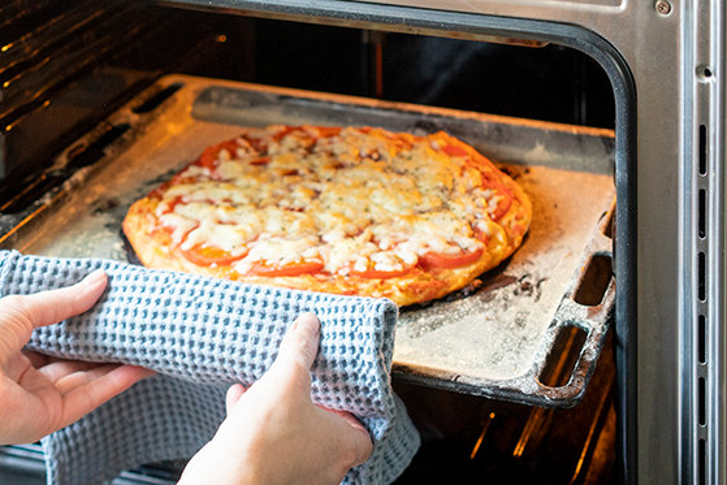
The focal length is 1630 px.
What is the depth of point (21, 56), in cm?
113.3
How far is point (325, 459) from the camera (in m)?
0.880
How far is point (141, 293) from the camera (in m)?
0.948
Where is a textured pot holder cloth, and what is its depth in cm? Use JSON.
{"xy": [202, 376], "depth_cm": 93.7}
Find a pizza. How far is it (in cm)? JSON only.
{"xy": [334, 212], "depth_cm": 114.5}
